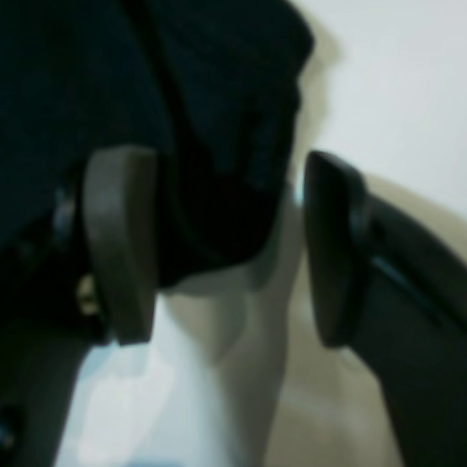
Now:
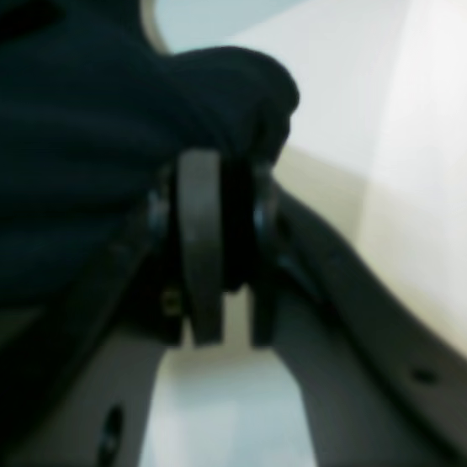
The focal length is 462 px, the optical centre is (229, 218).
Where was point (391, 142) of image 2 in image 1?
out of view
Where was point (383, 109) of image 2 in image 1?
out of view
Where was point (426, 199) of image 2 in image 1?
out of view
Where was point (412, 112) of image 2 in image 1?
out of view
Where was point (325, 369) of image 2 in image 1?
on the gripper
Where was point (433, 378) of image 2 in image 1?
on the gripper
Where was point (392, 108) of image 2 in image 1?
out of view
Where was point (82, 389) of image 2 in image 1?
on the gripper
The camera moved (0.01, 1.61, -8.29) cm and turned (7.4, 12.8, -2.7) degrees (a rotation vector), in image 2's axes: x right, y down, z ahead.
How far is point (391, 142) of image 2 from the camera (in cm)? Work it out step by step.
In image 1: out of view, so can't triangulate
Depth by eye: about 23.4 cm
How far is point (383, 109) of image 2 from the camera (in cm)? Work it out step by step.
In image 1: out of view, so can't triangulate
Depth by eye: about 23.5 cm
